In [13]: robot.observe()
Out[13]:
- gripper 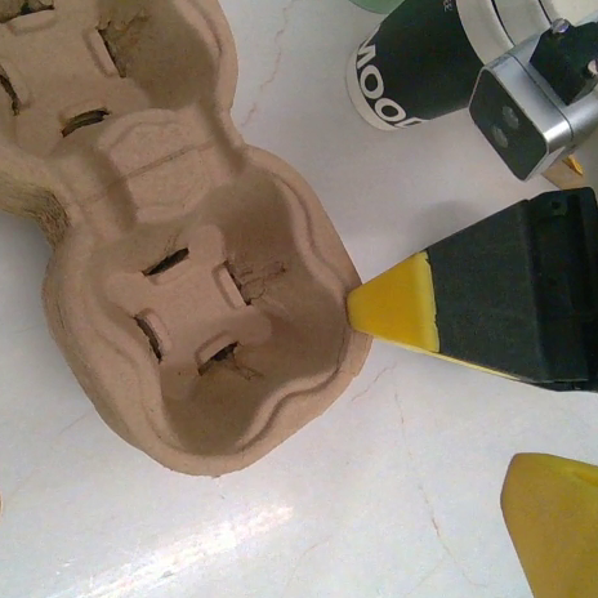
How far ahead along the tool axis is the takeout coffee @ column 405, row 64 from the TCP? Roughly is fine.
Close to 241 millimeters.
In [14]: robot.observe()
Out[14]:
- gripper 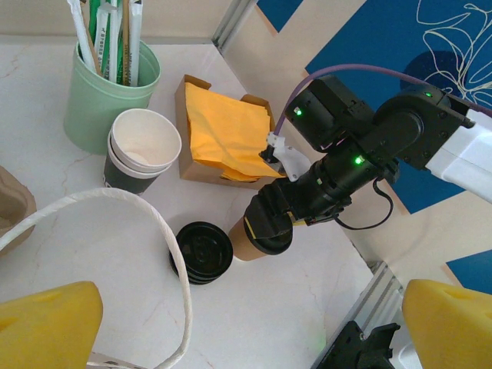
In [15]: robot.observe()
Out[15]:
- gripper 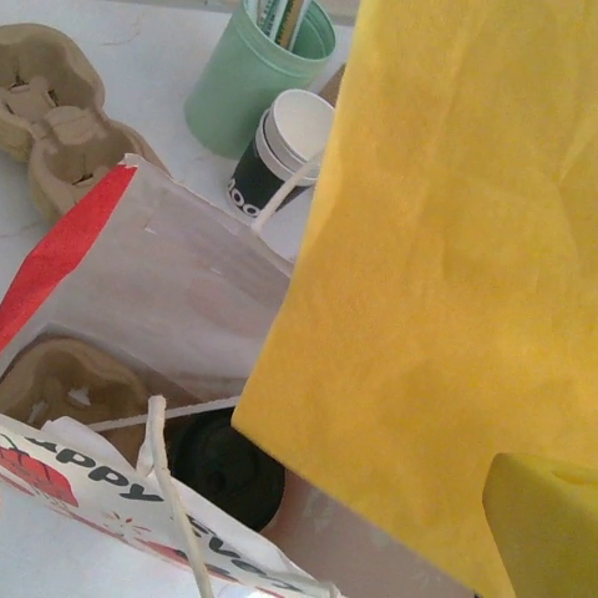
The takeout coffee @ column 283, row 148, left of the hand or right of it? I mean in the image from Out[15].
The answer is right.
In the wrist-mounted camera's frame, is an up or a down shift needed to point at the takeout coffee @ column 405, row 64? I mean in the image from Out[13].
Move up in the image.
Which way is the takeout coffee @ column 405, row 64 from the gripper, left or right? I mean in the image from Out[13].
I'd say right.
